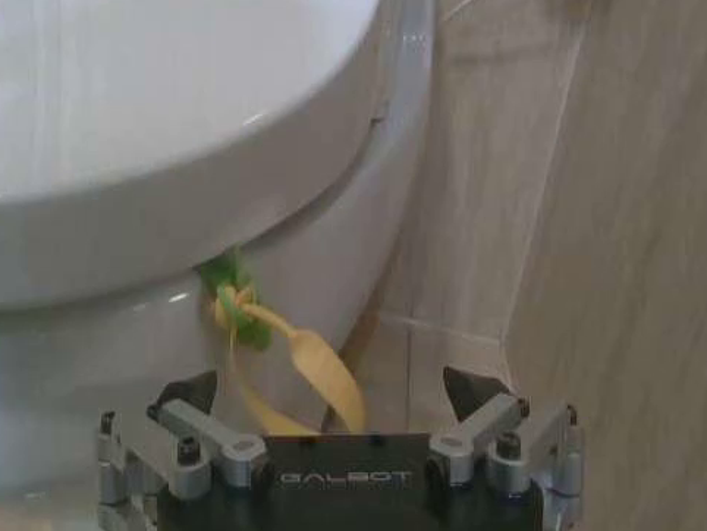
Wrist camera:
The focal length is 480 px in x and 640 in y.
sensor-to-spot at pixel (x=566, y=115) distance (inches) = 29.6
closer one (the spot at pixel (x=30, y=298), the strap seen at (x=244, y=316)) = spot at pixel (x=30, y=298)
which nearer the spot at pixel (x=150, y=351) or the spot at pixel (x=258, y=342) = spot at pixel (x=150, y=351)
